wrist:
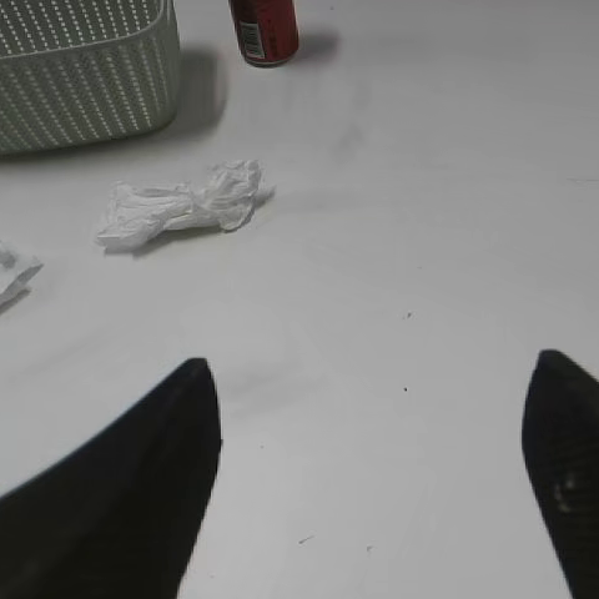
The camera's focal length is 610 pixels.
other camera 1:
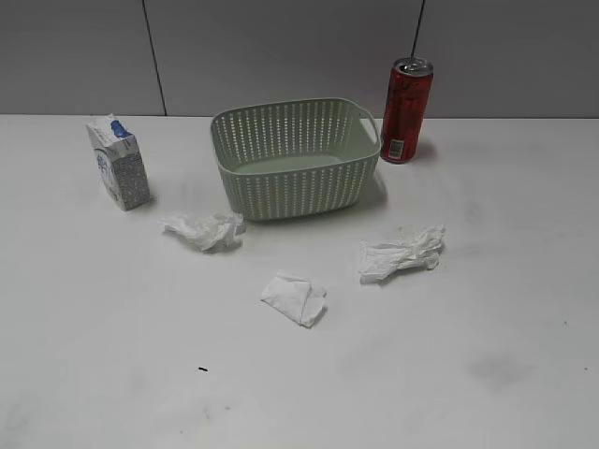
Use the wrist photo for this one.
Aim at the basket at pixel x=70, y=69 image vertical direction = up
